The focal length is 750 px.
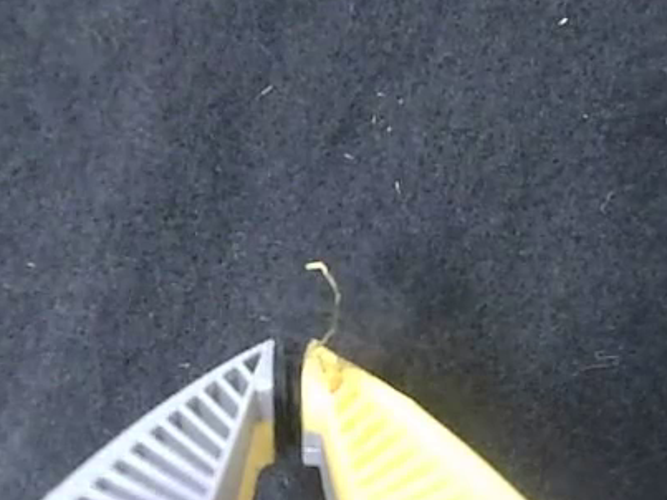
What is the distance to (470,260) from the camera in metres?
0.142

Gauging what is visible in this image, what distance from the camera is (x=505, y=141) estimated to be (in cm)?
14.4

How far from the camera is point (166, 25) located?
0.478 feet

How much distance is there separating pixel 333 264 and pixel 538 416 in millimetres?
47

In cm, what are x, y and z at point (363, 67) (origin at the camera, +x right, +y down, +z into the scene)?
(0.6, -3.5, 14.5)

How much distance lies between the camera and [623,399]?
13.9 cm

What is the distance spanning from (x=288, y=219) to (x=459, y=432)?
51 millimetres

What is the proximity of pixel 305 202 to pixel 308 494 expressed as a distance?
5.3 cm

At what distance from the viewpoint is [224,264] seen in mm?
142

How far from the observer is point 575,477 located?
0.138m

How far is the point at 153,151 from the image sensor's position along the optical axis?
0.144m

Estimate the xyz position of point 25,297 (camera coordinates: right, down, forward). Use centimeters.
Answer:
(-5.8, 0.9, 14.1)

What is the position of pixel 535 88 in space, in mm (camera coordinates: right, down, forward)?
(39, -31, 144)

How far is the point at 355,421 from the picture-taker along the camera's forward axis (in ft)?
0.344

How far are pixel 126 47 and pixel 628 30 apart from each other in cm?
9.7

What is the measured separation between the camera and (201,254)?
14.2 centimetres

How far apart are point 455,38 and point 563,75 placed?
2.2 cm

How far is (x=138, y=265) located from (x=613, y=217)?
0.295ft
